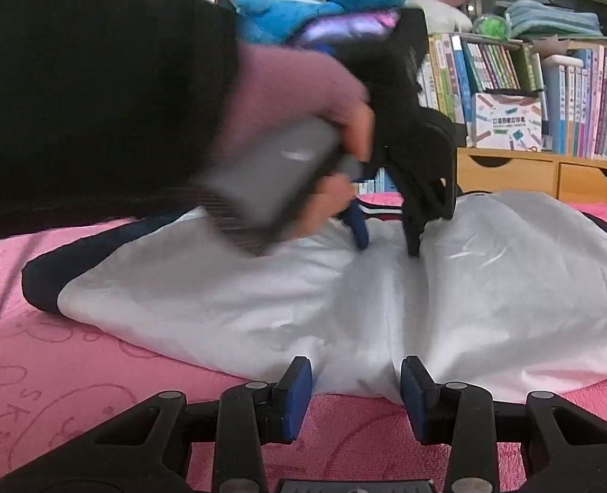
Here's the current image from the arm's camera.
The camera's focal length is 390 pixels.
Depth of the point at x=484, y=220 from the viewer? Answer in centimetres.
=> It's 27.0 cm away.
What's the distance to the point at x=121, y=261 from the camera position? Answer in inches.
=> The depth is 9.7 in.
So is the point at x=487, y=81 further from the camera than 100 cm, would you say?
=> No
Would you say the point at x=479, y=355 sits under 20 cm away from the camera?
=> Yes
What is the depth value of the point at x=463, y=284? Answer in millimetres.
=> About 201 mm from the camera.
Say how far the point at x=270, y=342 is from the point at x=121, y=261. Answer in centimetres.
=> That's roughly 13.0 cm.
